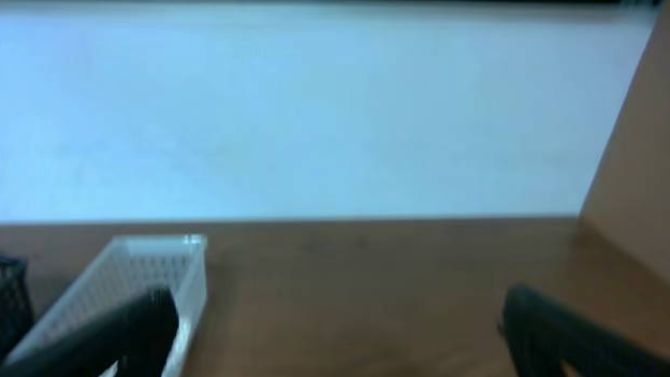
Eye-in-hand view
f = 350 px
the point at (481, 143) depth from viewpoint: 0.636 metres
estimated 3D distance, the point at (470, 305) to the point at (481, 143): 0.302 metres
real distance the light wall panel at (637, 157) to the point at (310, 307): 0.601 metres
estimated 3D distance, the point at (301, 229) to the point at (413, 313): 0.266 metres
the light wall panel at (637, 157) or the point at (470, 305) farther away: The light wall panel at (637, 157)
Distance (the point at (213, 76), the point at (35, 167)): 0.360 metres
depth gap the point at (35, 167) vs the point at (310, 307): 0.132 metres
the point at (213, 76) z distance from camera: 0.559 metres
